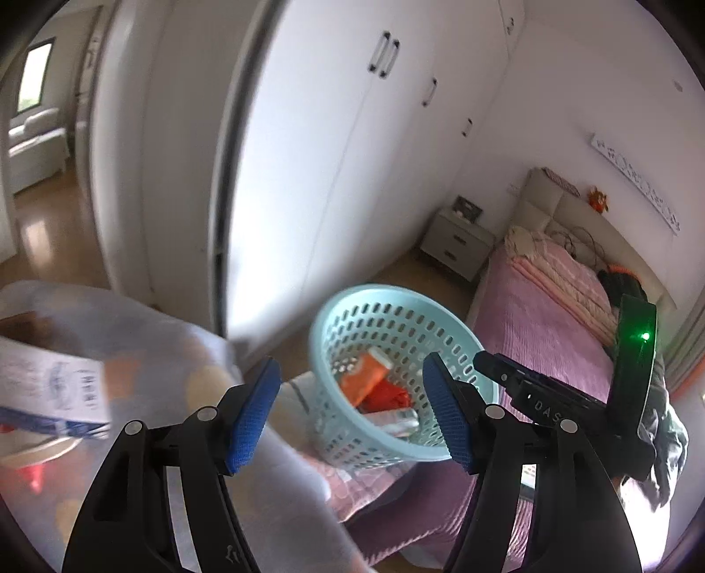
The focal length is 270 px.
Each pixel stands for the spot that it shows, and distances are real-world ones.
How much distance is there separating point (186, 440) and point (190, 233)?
607mm

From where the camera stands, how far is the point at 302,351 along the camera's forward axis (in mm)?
1100

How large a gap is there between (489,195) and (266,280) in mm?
1931

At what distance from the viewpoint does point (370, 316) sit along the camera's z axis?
423 millimetres

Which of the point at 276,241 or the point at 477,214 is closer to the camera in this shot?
the point at 276,241

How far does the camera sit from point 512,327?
0.838 metres

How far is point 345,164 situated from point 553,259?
4.251ft

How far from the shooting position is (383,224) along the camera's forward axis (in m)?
1.241

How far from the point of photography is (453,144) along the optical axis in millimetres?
1387

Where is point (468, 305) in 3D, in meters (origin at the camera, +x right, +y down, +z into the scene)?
(0.822, 0.094, 1.794)

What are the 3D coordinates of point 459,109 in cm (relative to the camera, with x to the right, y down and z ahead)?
(56.7, -96.0, 111.0)

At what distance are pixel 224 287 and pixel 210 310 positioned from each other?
0.099 m

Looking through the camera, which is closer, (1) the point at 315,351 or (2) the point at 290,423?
(1) the point at 315,351

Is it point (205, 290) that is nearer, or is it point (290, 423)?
point (290, 423)

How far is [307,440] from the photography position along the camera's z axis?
0.412 m

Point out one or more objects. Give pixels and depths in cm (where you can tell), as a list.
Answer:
- basket (397, 366)
- pale patterned cloth (154, 353): 18.3 cm
- blue-and-white printed carton (53, 392)

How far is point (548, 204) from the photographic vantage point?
4.887 ft

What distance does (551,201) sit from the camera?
4.813 feet
